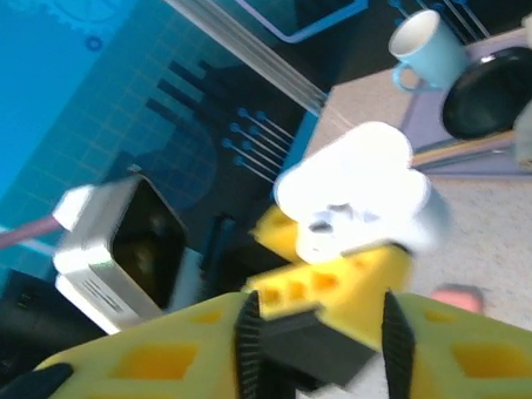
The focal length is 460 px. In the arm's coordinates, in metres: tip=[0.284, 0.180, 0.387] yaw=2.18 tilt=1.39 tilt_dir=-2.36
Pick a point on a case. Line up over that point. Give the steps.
Case: pixel (354, 187)
Spot straight below the gripper: below the picture
Offset right in the picture ≈ -0.021 m
Offset up in the picture ≈ 0.080 m
Picture right, in the arm's axes = (cos(yaw), sin(yaw)) = (cos(2.18), sin(2.18)) = (-0.572, 0.820)
Picture up, in the arm's axes = (-sin(yaw), cos(yaw)) = (-0.820, -0.572)
Move = offset right * picture right + offset up * picture up = -0.021 * (-0.572, 0.820) + 0.080 * (-0.820, -0.572) = (-0.054, -0.063) m
New position = tip + move = (0.284, 0.180) + (-0.054, -0.063) = (0.230, 0.117) m
Distance to move = sqrt((-0.054)^2 + (-0.063)^2) = 0.083 m
Already lined up (within 0.02 m)? 0.083 >= 0.02, so no
